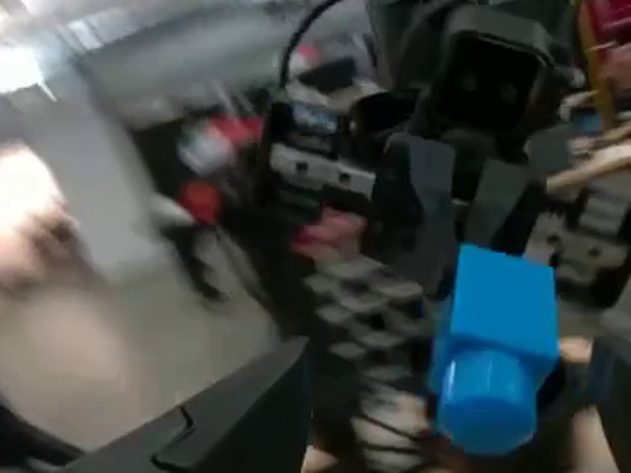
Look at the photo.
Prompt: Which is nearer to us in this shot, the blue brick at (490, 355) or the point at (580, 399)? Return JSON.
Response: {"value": "blue brick at (490, 355)"}

